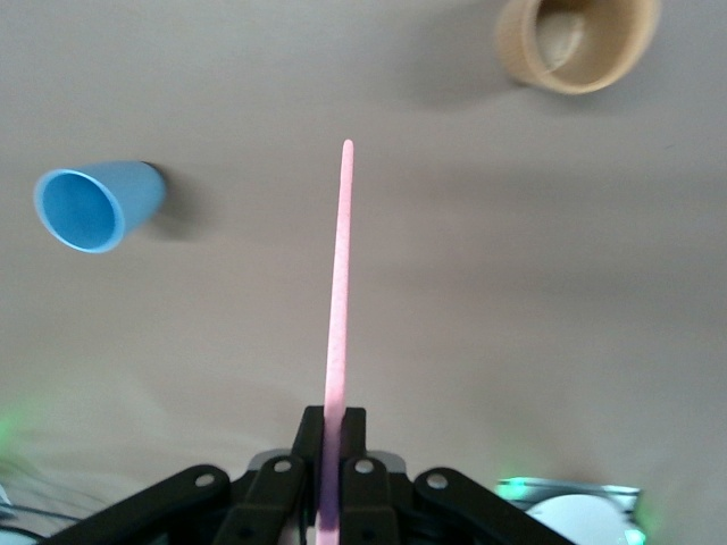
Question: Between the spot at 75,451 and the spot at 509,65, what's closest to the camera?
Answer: The spot at 509,65

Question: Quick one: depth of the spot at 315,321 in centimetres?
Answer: 54.8 cm

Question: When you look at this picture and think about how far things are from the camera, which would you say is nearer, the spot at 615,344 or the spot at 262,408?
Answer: The spot at 615,344

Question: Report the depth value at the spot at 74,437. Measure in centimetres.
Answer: 68.2 cm

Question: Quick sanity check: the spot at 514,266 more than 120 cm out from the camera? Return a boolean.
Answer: False

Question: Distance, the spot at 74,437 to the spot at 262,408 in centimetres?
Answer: 32.6 cm

